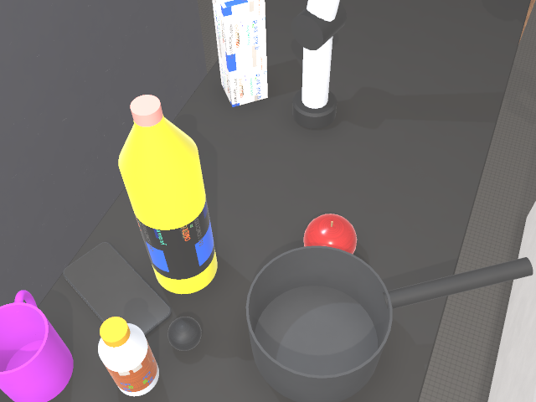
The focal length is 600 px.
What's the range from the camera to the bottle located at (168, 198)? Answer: around 64.9 cm
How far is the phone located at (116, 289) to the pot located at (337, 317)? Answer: around 30.0 cm
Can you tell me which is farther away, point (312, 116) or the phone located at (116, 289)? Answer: point (312, 116)
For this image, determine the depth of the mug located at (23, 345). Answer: around 77.1 cm
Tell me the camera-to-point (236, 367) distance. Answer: around 75.3 cm
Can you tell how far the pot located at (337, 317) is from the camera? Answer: around 78.6 cm
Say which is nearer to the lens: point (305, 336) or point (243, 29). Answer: point (305, 336)
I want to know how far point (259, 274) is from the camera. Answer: around 72.4 cm
